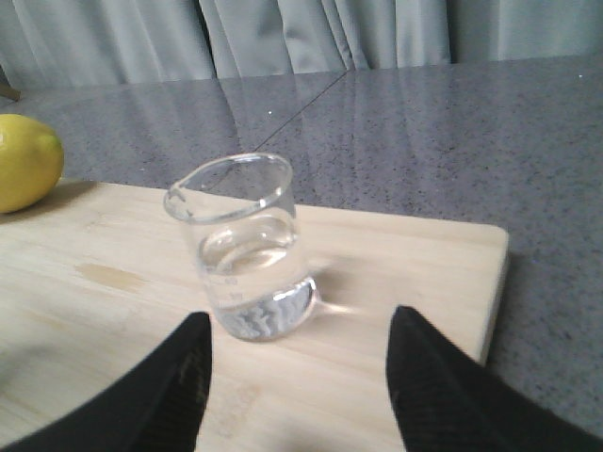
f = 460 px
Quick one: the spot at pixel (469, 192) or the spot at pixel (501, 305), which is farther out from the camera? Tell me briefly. The spot at pixel (469, 192) is the farther one.
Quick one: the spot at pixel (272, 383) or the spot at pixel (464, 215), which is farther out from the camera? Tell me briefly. The spot at pixel (464, 215) is the farther one.
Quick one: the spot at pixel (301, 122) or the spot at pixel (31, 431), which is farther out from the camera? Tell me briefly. The spot at pixel (301, 122) is the farther one.
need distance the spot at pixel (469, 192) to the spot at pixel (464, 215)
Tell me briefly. Somewhere around 2.5 cm.
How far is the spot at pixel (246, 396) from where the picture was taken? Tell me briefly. The spot at pixel (246, 396) sits about 16.0 cm away.
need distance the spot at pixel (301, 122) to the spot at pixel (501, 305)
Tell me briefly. That's roughly 28.8 cm.
